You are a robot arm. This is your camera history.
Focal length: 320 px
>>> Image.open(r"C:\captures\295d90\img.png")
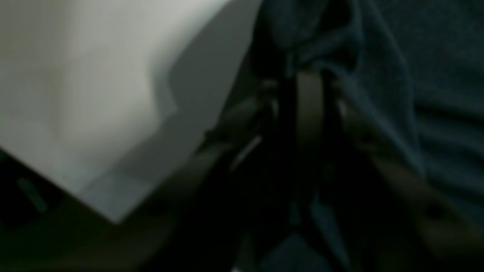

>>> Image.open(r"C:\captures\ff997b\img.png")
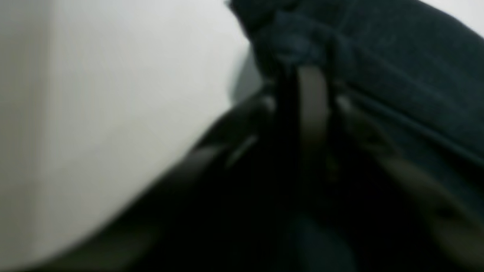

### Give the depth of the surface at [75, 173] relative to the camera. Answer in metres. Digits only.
0.128

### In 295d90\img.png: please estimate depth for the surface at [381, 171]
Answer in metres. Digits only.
0.066

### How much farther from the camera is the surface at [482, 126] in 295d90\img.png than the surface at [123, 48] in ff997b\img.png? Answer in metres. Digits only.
0.035

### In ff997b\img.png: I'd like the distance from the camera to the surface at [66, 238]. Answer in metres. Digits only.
0.124

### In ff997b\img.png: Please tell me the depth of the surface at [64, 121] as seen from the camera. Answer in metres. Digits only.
0.131

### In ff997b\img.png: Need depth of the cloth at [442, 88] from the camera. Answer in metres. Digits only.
0.121

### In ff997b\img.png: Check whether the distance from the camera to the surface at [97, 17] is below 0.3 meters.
Yes.

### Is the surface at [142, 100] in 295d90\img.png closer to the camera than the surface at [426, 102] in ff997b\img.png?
No.

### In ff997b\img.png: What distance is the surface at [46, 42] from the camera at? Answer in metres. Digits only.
0.137

